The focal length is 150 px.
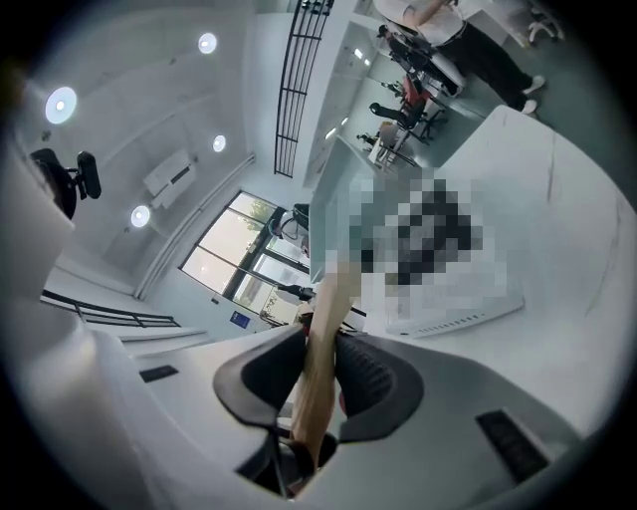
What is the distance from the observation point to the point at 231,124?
3.449m

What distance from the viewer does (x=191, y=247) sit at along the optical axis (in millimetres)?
3913

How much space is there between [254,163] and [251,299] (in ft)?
17.785

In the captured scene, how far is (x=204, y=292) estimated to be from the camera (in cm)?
348.9

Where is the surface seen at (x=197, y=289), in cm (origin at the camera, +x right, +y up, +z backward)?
(-341.6, -104.4, -345.4)

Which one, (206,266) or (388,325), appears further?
(206,266)

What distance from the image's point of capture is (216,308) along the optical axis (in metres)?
3.428

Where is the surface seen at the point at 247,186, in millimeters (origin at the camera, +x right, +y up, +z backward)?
(-2726, 2483, -5086)

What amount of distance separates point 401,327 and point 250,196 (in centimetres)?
611.6

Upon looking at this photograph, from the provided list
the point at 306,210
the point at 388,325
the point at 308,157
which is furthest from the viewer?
the point at 308,157

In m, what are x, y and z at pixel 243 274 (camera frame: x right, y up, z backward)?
(-2.227, -0.652, -4.085)

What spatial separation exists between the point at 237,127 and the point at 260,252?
430.5 cm

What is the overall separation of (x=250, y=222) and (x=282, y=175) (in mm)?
2434

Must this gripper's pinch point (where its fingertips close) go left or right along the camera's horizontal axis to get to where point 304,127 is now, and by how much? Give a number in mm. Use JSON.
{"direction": "left", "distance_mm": 435}

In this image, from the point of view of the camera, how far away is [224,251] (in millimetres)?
4189

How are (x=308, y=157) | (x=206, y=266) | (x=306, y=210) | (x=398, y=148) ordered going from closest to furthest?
(x=306, y=210) → (x=398, y=148) → (x=206, y=266) → (x=308, y=157)

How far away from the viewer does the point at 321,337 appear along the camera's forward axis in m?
0.094

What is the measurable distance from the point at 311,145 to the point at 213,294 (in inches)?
206.44

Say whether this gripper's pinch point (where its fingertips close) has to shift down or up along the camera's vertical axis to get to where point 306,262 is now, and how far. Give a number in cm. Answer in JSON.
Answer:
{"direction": "down", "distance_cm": 27.4}

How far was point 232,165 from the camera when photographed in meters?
4.658

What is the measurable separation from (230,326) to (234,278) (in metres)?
1.339

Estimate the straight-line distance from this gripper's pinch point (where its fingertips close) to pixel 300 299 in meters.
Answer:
3.818

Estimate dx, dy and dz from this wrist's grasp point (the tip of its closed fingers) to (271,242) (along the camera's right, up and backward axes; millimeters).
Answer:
(-1548, 366, -4592)

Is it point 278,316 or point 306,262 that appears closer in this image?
point 278,316

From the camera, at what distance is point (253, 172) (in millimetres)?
5406

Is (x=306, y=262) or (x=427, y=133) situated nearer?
(x=427, y=133)

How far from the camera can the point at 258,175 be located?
5405 millimetres
